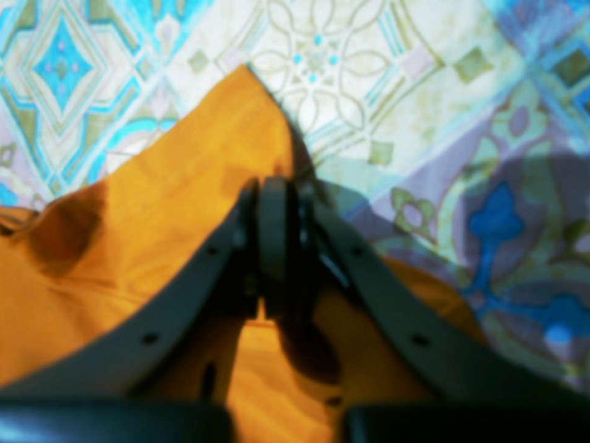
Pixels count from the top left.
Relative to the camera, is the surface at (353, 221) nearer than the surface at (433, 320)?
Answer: No.
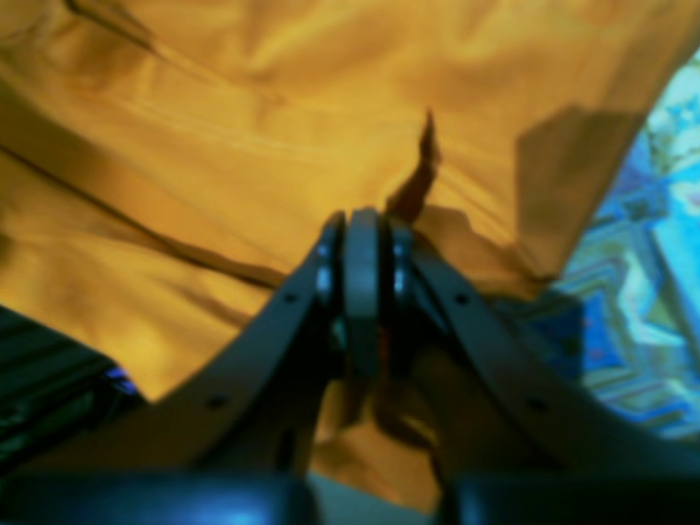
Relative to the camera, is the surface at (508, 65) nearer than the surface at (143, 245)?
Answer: Yes.
